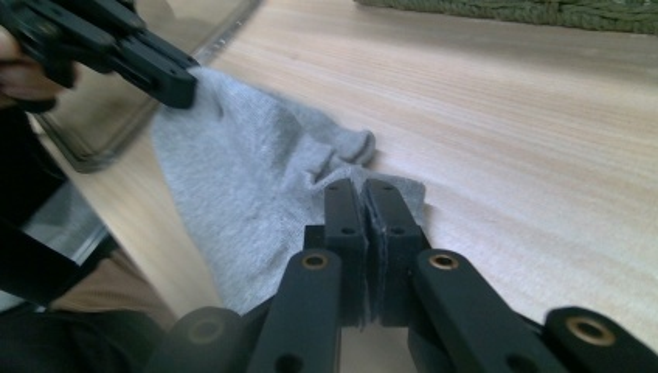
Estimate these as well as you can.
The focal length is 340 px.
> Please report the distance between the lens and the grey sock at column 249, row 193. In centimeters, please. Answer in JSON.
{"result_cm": 16.1}
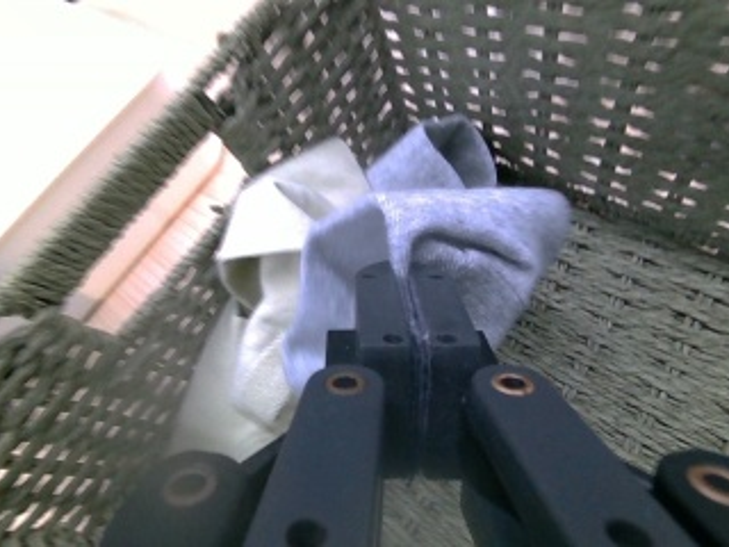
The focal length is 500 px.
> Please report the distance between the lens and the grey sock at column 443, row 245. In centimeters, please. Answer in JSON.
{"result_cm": 13.3}
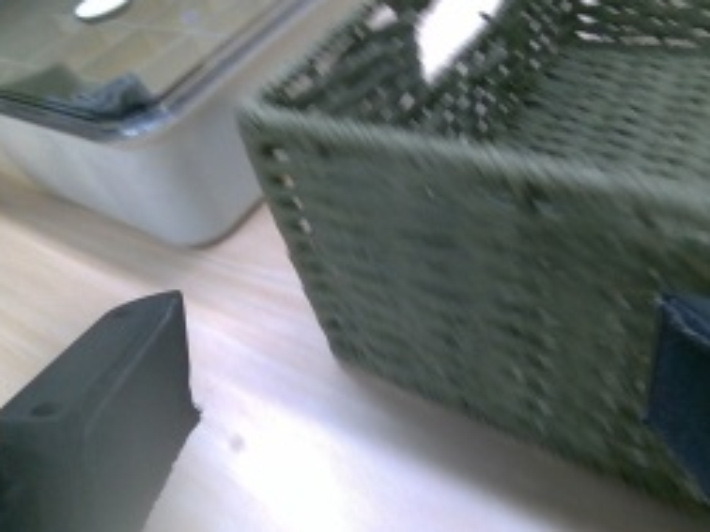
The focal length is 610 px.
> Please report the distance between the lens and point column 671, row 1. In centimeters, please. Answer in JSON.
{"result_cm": 32.8}
